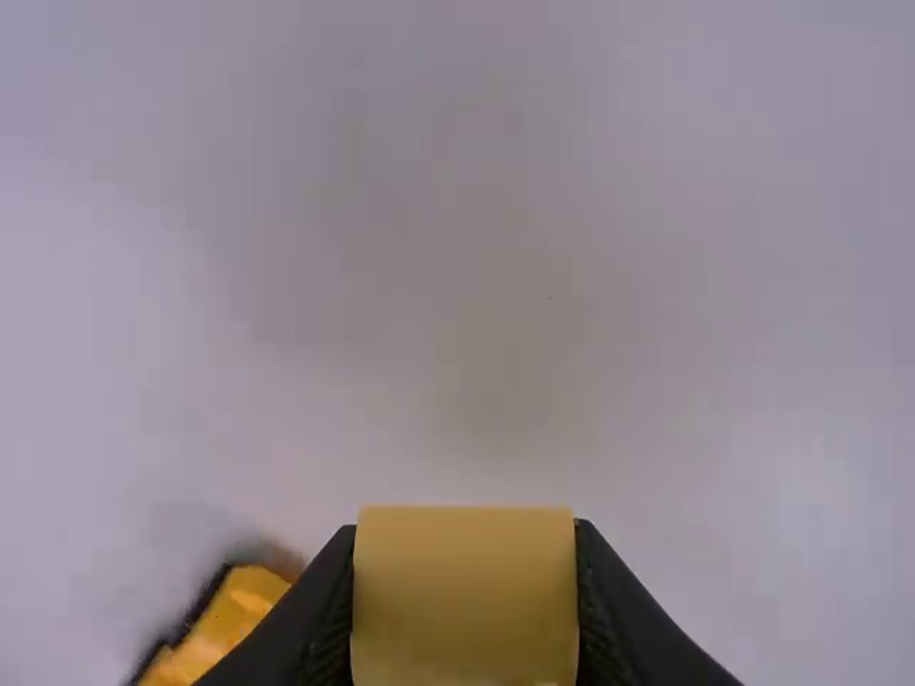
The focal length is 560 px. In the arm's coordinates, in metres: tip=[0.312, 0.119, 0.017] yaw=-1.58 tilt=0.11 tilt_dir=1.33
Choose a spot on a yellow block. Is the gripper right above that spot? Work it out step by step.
Yellow block: at (466, 592)
Where the gripper would land: (463, 555)
Offset right in the picture ~ 0.003 m
Offset up in the picture ~ 0.008 m, ignoring height (the point only appears below the landing spot because of the viewpoint)
Picture right, in the arm's axes = (cos(yaw), sin(yaw)) = (cos(-1.58), sin(-1.58)) = (-0.009, -1.000)
Picture up, in the arm's axes = (-sin(yaw), cos(yaw)) = (1.000, -0.009)
Move = offset right * picture right + offset up * picture up = 0.003 * (-0.009, -1.000) + 0.008 * (1.000, -0.009) = (0.008, -0.003) m
New position = tip + move = (0.312, 0.119) + (0.008, -0.003) = (0.320, 0.116) m
Length of the move = sqrt(0.008**2 + (-0.003)**2) = 0.009 m
Lined up (within 0.02 m)? 0.009 < 0.02, so yes
